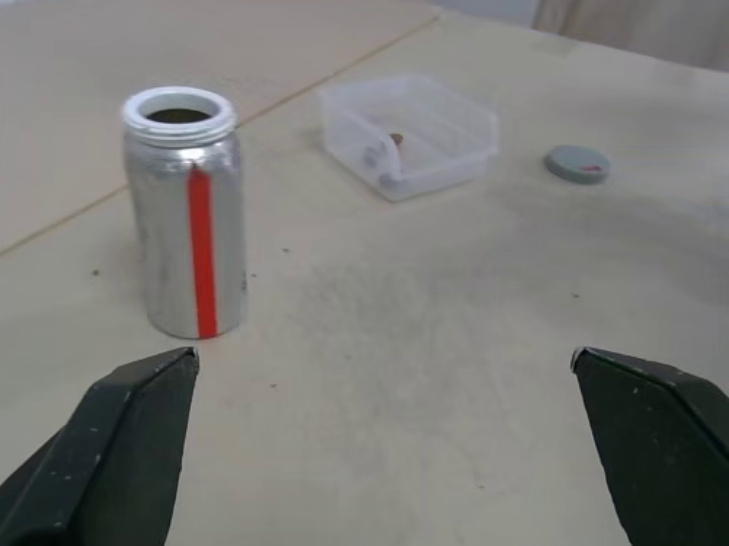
the jar real width (cm): 4.7
depth at the jar (cm): 24.3
length of the jar (cm): 11.6
